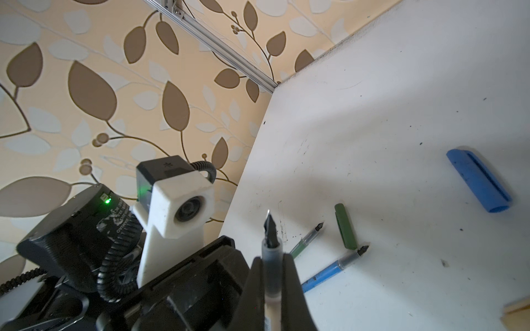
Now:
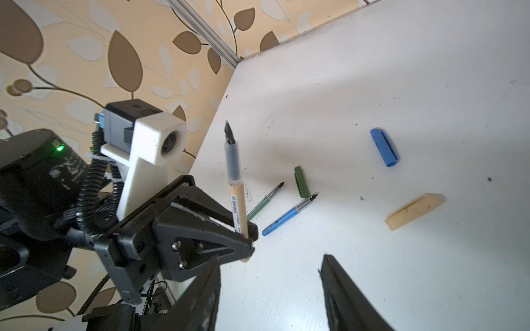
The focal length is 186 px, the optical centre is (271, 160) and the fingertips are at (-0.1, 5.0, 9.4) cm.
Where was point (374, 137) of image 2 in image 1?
[456, 162]
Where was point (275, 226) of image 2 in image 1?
[313, 284]
